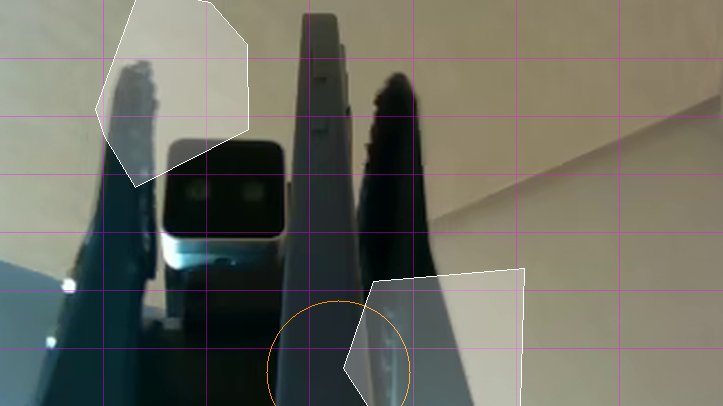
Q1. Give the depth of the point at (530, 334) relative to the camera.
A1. 0.95 m

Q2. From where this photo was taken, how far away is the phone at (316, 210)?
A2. 0.10 m

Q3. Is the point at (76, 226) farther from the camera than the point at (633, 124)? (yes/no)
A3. no

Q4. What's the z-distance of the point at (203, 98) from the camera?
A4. 0.58 m

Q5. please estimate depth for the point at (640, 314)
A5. 0.91 m

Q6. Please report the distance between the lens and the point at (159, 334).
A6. 0.20 m

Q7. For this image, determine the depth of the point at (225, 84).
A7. 0.58 m

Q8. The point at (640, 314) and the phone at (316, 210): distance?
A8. 0.90 m

